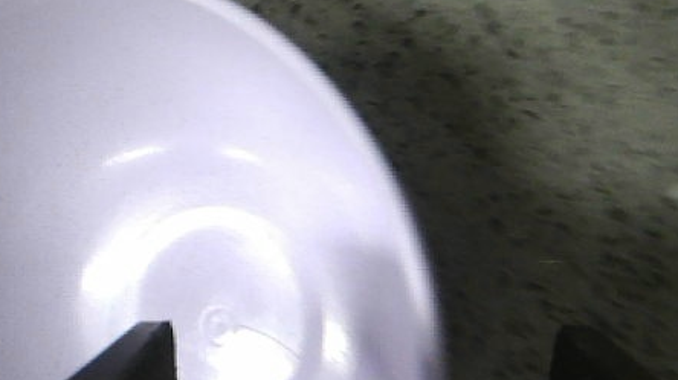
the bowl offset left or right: 0.06 meters left
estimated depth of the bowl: 0.17 meters
